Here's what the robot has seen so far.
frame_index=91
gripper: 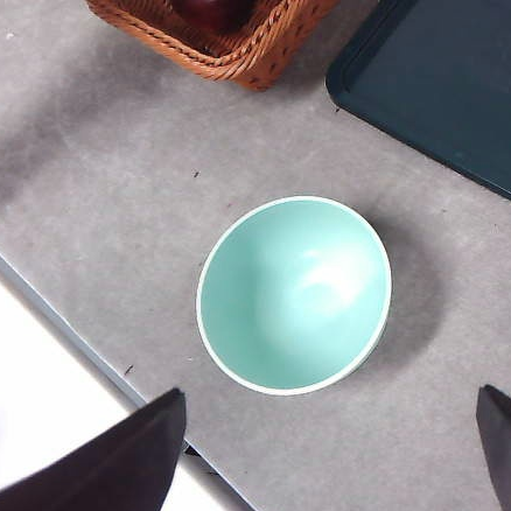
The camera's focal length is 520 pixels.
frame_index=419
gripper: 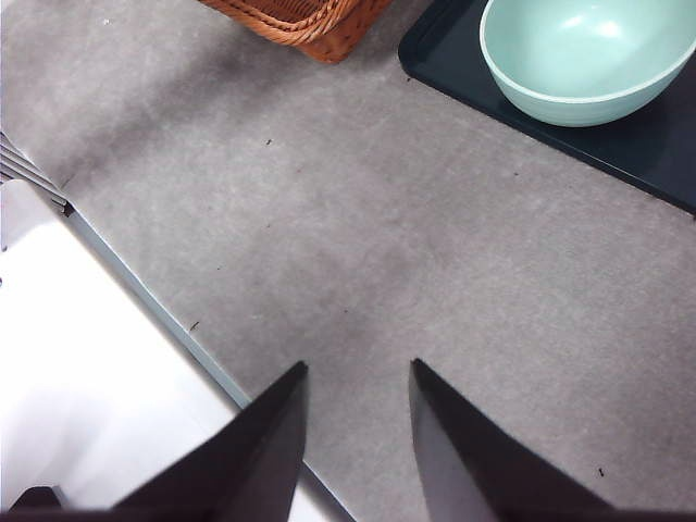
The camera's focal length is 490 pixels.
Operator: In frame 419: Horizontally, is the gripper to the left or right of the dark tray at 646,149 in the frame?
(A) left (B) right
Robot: A
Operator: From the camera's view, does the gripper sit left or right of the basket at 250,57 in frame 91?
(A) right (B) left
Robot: A
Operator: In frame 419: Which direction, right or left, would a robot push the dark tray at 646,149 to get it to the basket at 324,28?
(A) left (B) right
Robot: A
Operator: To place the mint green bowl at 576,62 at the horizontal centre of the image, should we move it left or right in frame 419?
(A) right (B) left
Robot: B
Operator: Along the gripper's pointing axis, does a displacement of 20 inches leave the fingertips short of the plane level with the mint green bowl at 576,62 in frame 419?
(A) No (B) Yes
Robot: A
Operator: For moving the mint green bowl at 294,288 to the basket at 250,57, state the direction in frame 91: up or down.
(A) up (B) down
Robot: A
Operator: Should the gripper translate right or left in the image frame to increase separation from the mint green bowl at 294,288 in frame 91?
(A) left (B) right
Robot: B
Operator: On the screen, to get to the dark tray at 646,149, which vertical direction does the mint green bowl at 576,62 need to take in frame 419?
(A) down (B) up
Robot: A
